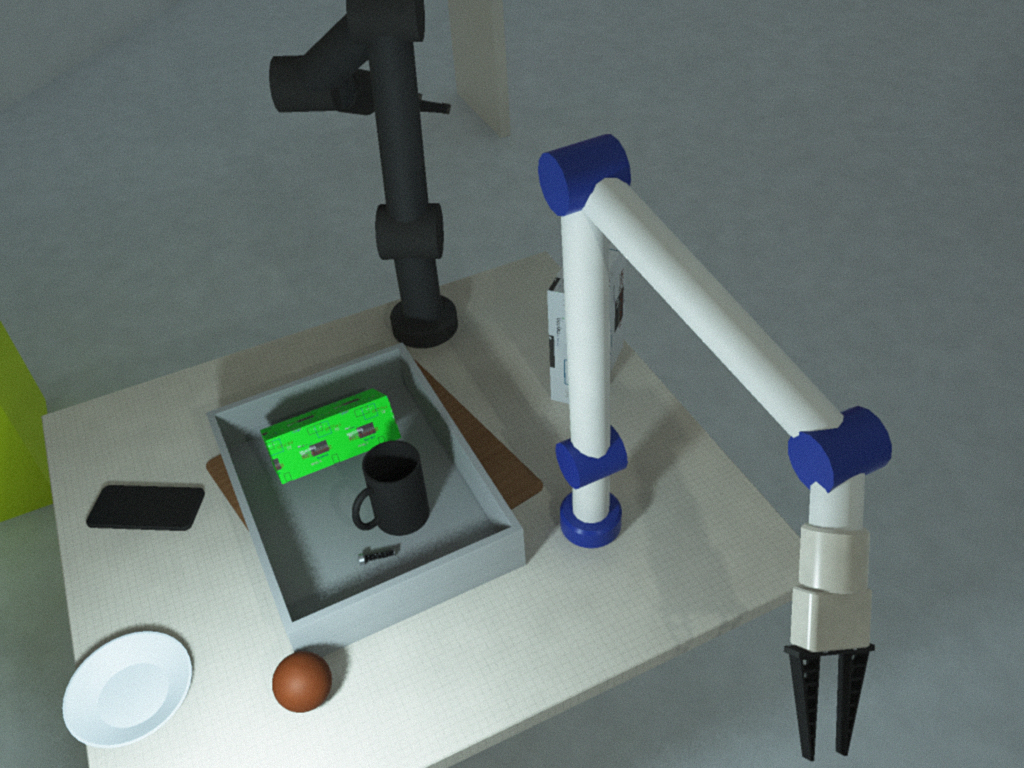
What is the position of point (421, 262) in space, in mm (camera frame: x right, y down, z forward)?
(-138, -185, 1399)

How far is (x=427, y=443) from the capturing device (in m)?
1.33

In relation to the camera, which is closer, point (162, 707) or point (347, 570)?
point (162, 707)

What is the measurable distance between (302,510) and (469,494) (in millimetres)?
229

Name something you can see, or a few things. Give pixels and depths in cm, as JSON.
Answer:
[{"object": "bolt", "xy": [374, 556], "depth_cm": 117.8}, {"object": "ball", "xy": [301, 682], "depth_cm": 100.5}]

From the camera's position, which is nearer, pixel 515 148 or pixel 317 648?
pixel 317 648

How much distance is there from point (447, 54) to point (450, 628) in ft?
10.56

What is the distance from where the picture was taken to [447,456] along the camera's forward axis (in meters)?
1.31

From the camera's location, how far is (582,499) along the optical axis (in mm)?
1146

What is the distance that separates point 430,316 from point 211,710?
2.214 ft

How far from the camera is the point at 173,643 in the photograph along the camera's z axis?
3.595 feet

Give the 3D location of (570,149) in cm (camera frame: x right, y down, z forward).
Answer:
(5.4, -21.6, 84.6)

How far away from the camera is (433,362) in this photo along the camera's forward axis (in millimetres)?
1464

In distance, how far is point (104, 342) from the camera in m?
2.60

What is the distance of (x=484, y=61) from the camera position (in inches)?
126.16

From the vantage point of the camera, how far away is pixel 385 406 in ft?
4.13

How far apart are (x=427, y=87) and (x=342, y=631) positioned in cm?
295.3
